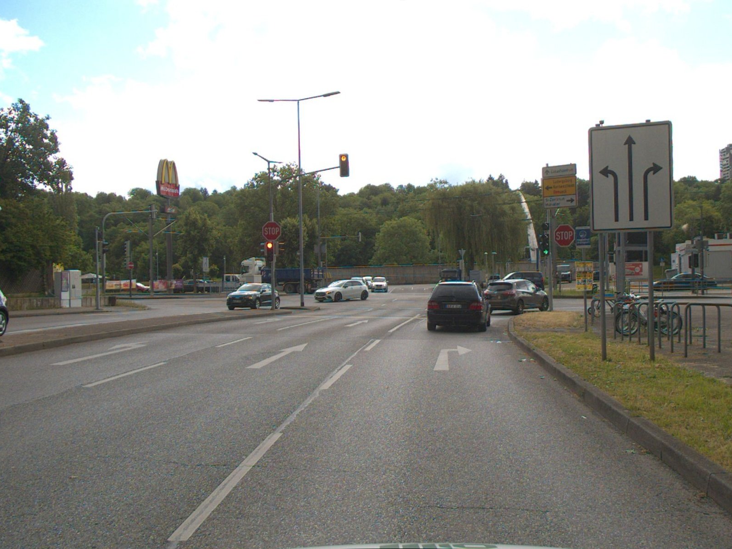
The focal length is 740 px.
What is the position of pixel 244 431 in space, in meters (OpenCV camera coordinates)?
(-1.18, 1.47, 7.30)

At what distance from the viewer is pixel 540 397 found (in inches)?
365

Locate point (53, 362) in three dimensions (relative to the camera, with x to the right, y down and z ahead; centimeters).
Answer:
(-551, 148, 1333)

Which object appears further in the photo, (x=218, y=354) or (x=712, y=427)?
(x=218, y=354)

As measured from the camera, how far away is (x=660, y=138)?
11209mm

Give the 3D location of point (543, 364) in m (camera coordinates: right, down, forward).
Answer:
(3.07, 1.48, 12.64)

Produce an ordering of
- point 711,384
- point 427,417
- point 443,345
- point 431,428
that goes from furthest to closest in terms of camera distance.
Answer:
point 443,345, point 711,384, point 427,417, point 431,428

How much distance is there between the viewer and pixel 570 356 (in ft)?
40.4

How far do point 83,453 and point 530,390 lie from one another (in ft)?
19.0

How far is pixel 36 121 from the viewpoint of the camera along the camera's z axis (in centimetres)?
3863

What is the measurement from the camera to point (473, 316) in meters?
21.4

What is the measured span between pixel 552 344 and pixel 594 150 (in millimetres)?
4536

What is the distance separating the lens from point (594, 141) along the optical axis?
11582 mm

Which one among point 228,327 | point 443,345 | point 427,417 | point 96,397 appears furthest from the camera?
point 228,327

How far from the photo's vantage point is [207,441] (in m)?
6.89

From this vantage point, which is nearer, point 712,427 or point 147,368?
point 712,427

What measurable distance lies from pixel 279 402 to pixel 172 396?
1432mm

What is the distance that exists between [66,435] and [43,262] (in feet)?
104

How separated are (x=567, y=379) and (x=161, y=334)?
40.7 ft

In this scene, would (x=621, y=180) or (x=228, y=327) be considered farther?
(x=228, y=327)

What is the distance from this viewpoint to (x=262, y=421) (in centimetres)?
780

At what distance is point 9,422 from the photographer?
795cm

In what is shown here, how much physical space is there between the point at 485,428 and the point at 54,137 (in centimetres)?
3708
